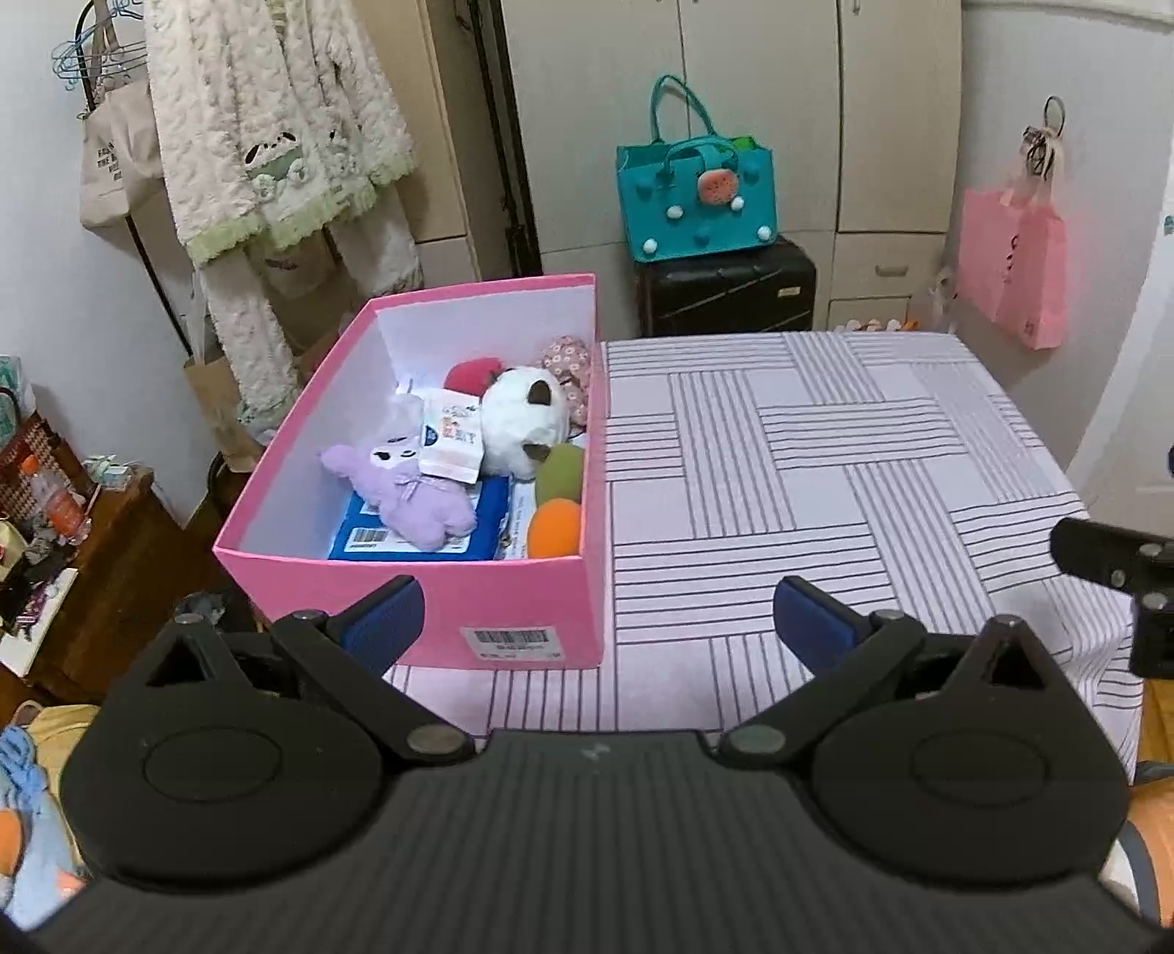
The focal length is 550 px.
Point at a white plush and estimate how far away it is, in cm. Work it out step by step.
Pixel: (523, 405)
Edges: (524, 367), (524, 480)
Apparent size = 480 − 367 = 113 px
Physical size ≈ 8.1 cm
Distance = focal length × physical size / apparent size = 550 × 8.1 / 113 = 39.4 cm
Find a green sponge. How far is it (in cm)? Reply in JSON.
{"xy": [560, 478], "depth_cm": 37.4}
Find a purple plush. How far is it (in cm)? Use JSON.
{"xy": [425, 508], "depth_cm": 33.5}
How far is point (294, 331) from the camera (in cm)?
128.6
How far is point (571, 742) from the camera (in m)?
0.06
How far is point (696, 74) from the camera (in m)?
0.90
